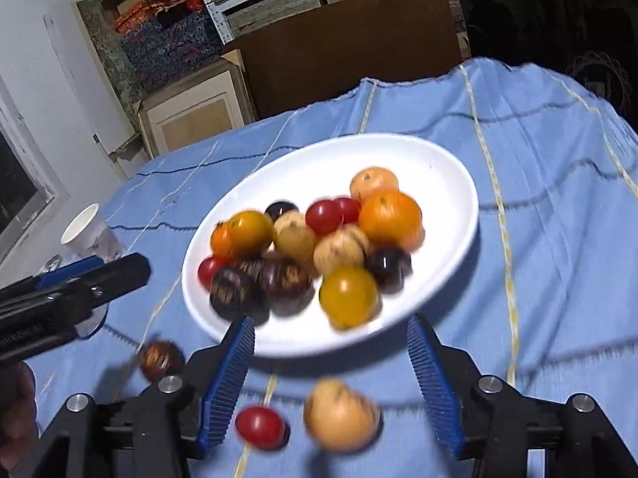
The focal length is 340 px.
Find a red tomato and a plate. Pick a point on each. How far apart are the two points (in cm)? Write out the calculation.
Red tomato: at (322, 216), depth ≈ 25.0 cm
Plate: at (322, 169), depth ≈ 36.6 cm
Offset in the image plane ≈ 5.8 cm
Depth offset = 36.6 - 25.0 = 11.6 cm
Distance = √(offset in the image plane² + depth offset²) = √(5.8² + 11.6²) = 13.0 cm
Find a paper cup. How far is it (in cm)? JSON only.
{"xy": [86, 236], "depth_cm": 34.7}
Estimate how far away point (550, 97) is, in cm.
35.6
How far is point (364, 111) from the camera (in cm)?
47.3
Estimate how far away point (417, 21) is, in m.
0.989
